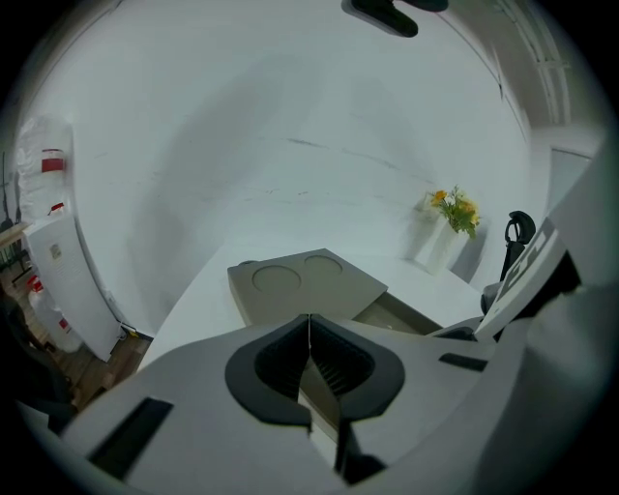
Compute the depth of the surface at [211, 144] in camera coordinates. [metres] Roughly 0.269 m from the viewpoint.
Estimate, in the real 3D scene, the distance from the surface at [222, 315] to the surface at [323, 219]. [metres] Approximately 0.319 m.
Which is farther away in this picture, the surface at [323, 219] or the surface at [310, 284]? The surface at [323, 219] sits farther back.
